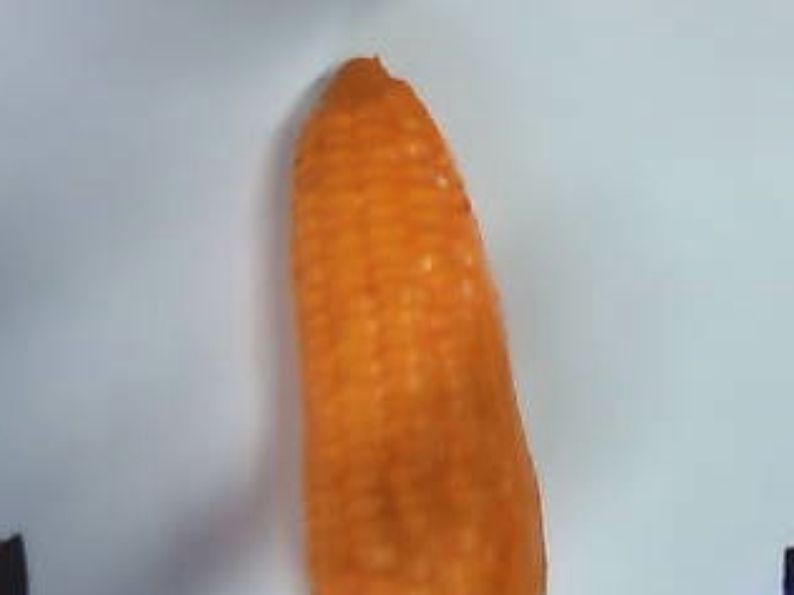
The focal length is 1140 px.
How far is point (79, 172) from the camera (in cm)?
26.1
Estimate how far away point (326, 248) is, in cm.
23.1
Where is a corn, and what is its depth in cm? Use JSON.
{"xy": [427, 566], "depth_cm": 21.1}
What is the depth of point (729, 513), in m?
0.28
